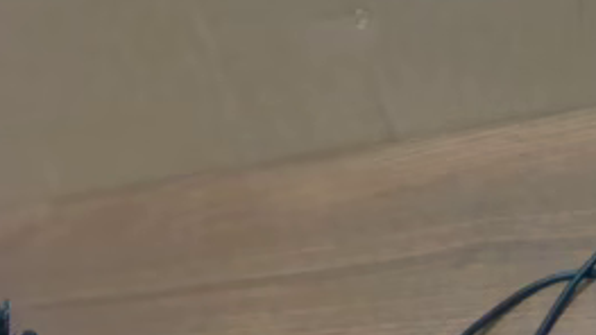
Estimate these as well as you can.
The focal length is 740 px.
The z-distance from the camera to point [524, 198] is 52.3cm.
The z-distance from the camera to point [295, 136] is 68.7cm.
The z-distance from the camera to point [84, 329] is 58.6cm.
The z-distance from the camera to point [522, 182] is 53.9cm.
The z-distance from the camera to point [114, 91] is 71.9cm.
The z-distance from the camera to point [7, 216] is 81.6cm.
